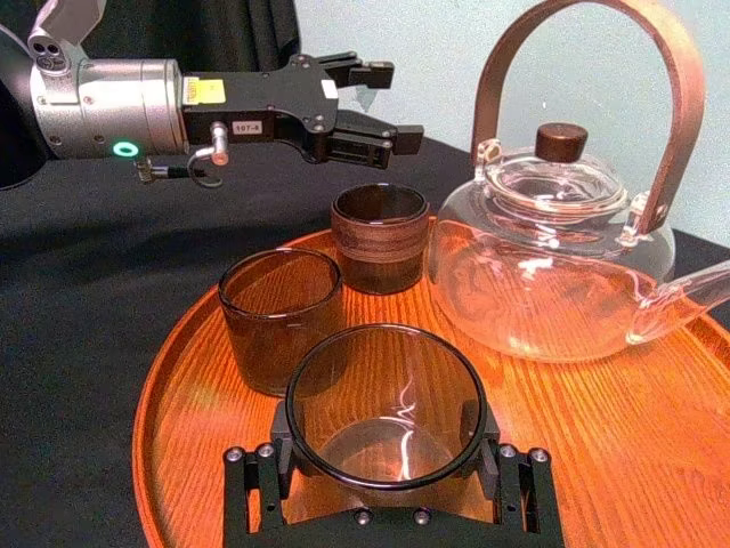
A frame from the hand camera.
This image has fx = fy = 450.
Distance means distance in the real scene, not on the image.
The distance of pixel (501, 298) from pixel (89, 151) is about 26 cm.
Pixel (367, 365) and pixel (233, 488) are 7 cm apart.
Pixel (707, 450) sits 21 cm from the camera.
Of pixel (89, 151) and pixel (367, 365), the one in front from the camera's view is pixel (367, 365).
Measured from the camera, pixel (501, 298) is 25 cm away.
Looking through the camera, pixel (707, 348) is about 27 cm away.
